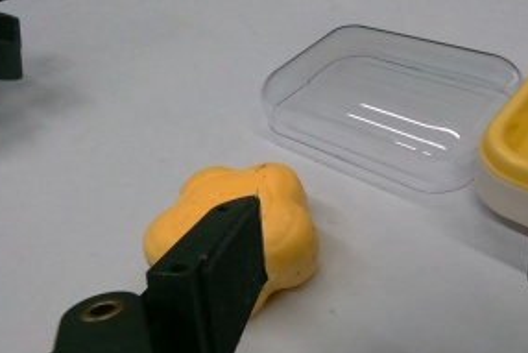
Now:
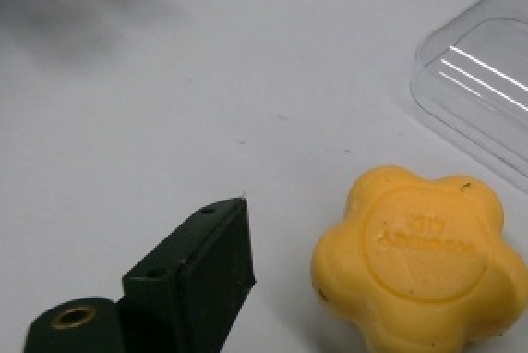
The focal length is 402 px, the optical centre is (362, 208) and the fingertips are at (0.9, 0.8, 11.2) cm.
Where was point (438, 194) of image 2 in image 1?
[239, 177]
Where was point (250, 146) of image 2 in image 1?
[134, 186]
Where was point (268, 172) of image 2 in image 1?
[147, 202]
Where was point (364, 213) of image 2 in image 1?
[181, 200]
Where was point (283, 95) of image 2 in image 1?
[164, 144]
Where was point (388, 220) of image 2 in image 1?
[197, 200]
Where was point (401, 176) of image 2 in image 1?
[215, 170]
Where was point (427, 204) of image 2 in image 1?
[229, 184]
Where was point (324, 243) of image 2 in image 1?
[150, 226]
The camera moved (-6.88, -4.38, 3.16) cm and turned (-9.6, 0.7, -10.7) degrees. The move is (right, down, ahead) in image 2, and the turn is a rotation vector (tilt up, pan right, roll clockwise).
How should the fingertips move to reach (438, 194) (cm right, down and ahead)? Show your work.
Same point in image 1: (239, 177)
Lens distortion: small
Corrected for the turn = (239, 177) rotated by (9.6, -0.7, 10.7) degrees = (244, 84)
Disparity in x = 244 - 438 = -194 px
Pixels from centre = 244 - 362 = -118 px
Depth = (focal length × move right - pixels from centre × move ahead) / disparity = (402 × (-6.88) - (-118) × 3.16) / (-194) = (-2765.76 - (-372.88)) / (-194) = -2392.88 / (-194) = 12.3 cm
Right of the camera = (x - centre x) × depth / focal length = (438 - 362) × 12.3 / 402 = 2.3 cm
Down from the camera = (y - centre y) × depth / focal length = (194 - 208) × 12.3 / 402 = -0.4 cm
Offset = (right, down, depth) - fingertips = (2.3, -0.4, 12.3) - (0.9, 0.8, 11.2) = (1.4, -1.2, 1.1) cm
Is that point where the fingertips would close? maybe
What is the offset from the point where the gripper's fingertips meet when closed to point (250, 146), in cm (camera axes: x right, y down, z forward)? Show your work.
Same point in image 1: (134, 186)
Lens distortion: small
Corrected for the turn = (134, 186) rotated by (9.6, -0.7, 10.7) degrees = (135, 72)
Disparity in x = 135 - 250 = -115 px
Pixels from centre = 135 - 362 = -227 px
Depth = (focal length × move right - pixels from centre × move ahead) / disparity = (402 × (-6.88) - (-227) × 3.16) / (-115) = (-2765.76 - (-717.32)) / (-115) = -2048.44 / (-115) = 17.8 cm
Right of the camera = (x - centre x) × depth / focal length = (250 - 362) × 17.8 / 402 = -5.0 cm
Down from the camera = (y - centre y) × depth / focal length = (146 - 208) × 17.8 / 402 = -2.7 cm
Offset = (right, down, depth) - fingertips = (-5.0, -2.7, 17.8) - (0.9, 0.8, 11.2) = (-5.9, -3.5, 6.6) cm
Is that point where the fingertips would close? no
